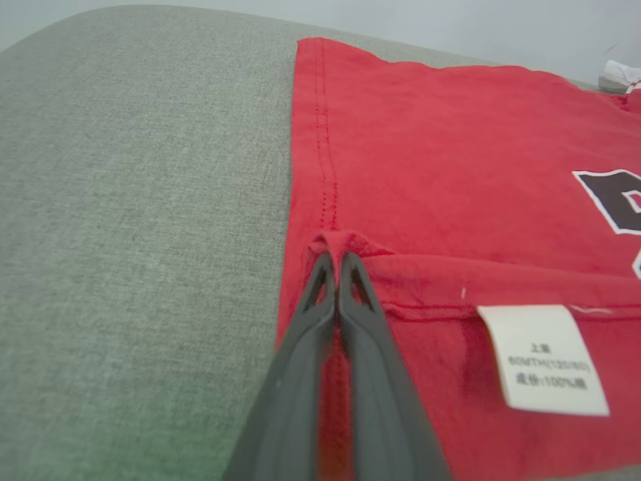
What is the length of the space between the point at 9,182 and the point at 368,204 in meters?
0.144

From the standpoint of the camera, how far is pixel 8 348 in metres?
0.092

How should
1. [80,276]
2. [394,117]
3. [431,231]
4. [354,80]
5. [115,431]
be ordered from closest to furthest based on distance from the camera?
[115,431] → [80,276] → [431,231] → [394,117] → [354,80]

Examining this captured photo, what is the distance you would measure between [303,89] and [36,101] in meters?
0.137

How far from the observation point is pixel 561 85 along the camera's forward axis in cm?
22.3

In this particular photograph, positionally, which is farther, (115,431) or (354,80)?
(354,80)

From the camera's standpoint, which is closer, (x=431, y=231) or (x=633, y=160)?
(x=431, y=231)

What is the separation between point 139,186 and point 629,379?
18.4 centimetres

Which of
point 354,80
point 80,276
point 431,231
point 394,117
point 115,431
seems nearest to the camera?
point 115,431

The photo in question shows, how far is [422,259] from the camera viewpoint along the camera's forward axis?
0.361ft

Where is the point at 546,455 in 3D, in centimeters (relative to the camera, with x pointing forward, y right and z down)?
(8.6, 6.2, 5.9)

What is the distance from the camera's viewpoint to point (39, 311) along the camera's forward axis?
0.099 m

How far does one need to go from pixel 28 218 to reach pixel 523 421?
17.7cm

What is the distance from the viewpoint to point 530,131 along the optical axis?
7.07 inches

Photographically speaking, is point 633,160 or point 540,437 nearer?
point 540,437

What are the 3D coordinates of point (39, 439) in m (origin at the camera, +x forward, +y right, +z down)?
(0.081, -0.072, 0.051)

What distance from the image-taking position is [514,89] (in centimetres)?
21.1

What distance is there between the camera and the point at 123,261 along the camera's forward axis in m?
0.110

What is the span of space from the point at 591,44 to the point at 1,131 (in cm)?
61.1

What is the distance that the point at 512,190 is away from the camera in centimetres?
14.6

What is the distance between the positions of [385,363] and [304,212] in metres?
0.070

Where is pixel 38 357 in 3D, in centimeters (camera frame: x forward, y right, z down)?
(9.2, -8.0, 3.3)

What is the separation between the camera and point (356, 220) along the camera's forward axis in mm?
125
